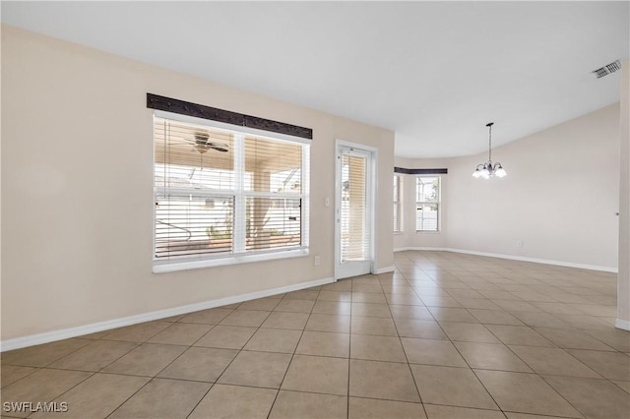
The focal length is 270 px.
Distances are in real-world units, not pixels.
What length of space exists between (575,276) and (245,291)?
544cm

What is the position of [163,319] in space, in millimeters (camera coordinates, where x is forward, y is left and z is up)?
(2707, 1518, -1103)

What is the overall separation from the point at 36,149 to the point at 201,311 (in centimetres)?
203

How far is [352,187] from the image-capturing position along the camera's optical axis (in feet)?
14.6

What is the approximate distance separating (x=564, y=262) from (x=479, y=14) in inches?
219

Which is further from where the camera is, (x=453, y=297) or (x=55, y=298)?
(x=453, y=297)

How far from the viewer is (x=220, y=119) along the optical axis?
3059mm

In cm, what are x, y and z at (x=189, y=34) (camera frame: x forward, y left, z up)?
(230, 107, 149)

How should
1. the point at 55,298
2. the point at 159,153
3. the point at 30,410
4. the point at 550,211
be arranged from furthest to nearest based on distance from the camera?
the point at 550,211
the point at 159,153
the point at 55,298
the point at 30,410

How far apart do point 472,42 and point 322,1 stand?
5.26ft

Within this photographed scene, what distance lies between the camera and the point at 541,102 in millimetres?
4305

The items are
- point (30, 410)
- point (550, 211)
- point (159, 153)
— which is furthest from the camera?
point (550, 211)

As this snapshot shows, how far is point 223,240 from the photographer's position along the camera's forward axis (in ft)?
10.4

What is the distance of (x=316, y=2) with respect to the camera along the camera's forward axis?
205 cm

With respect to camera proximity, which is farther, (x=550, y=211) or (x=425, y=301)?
(x=550, y=211)

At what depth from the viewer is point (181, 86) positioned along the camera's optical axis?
2834 millimetres

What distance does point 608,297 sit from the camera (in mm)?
3506

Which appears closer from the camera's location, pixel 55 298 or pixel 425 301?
pixel 55 298

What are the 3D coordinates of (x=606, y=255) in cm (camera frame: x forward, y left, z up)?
(495, -536, -84)

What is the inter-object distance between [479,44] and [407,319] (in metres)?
2.85

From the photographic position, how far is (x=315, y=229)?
12.8 ft

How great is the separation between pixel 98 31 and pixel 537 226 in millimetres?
7696

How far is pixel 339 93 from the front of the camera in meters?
3.47
